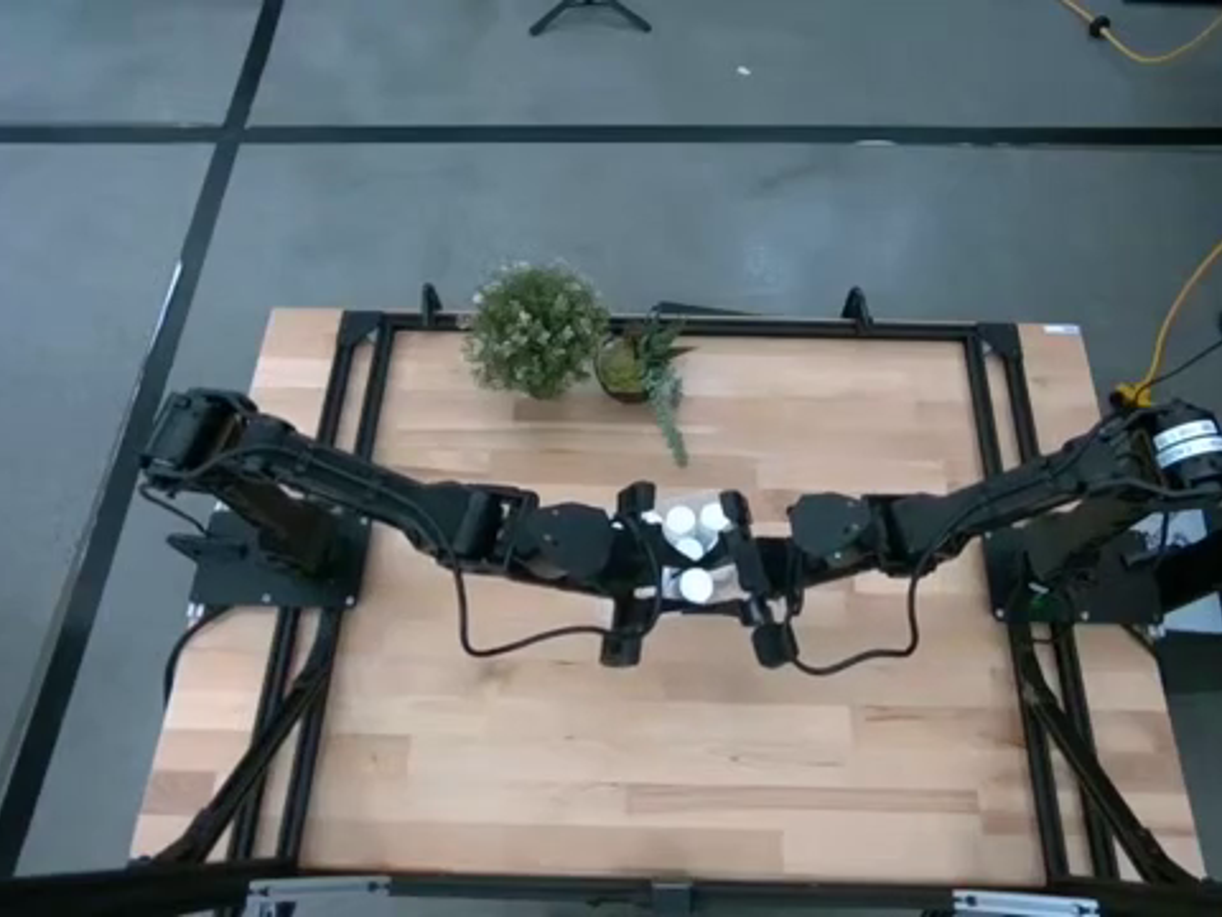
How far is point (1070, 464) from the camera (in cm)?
69.8
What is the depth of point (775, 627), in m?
0.823
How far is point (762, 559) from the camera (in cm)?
78.6
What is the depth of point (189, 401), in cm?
68.9
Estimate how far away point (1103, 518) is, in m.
0.810
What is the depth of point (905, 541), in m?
0.796
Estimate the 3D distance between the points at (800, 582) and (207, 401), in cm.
58.1
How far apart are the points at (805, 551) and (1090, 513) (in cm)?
29.7
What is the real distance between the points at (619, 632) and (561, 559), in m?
0.128
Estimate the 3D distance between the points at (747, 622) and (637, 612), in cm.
12.8
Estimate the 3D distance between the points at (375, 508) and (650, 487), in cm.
26.5
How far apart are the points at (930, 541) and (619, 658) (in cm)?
31.6
